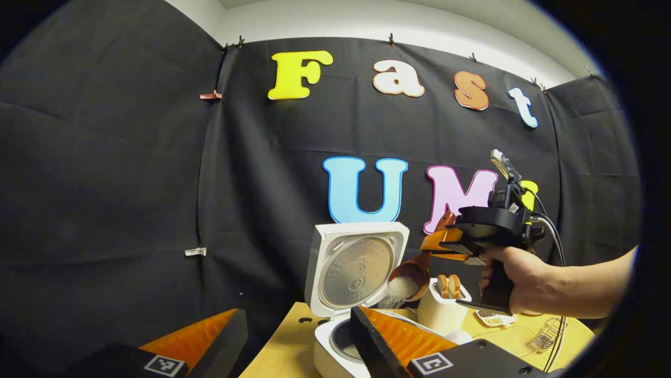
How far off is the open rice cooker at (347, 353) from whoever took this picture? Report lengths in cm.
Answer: The depth is 32.6cm.
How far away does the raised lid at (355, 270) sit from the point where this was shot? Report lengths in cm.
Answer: About 46.7cm.
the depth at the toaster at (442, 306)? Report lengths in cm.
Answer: Maybe 52.8cm.
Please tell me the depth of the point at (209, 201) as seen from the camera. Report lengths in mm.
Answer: It's roughly 829mm from the lens.
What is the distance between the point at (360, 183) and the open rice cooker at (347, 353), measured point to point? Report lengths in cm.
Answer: Just about 66.7cm.
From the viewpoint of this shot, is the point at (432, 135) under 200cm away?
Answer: Yes
